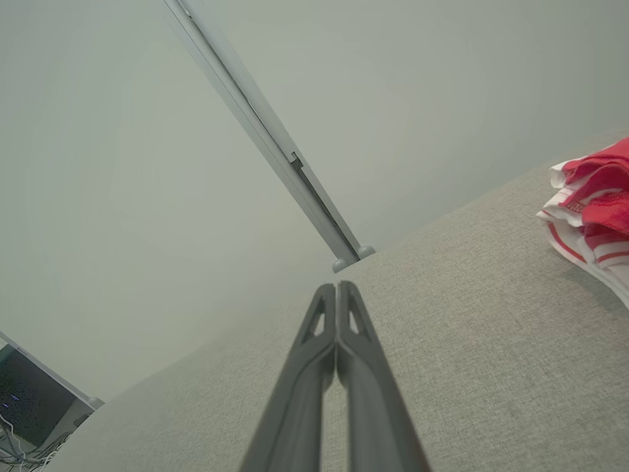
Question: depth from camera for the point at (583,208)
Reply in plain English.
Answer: The estimated depth of the point at (583,208) from the camera is 17.1 centimetres.

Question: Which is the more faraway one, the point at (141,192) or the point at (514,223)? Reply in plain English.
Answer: Comparing how far the point at (141,192) and the point at (514,223) are from the camera, the farther is the point at (141,192).

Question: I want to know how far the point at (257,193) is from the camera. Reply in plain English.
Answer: In camera coordinates, the point at (257,193) has a depth of 73.3 centimetres.

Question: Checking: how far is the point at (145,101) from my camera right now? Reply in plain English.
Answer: The camera is separated from the point at (145,101) by 67.3 centimetres.

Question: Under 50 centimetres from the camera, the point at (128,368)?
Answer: No.

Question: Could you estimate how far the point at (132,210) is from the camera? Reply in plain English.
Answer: In camera coordinates, the point at (132,210) has a depth of 76.8 centimetres.

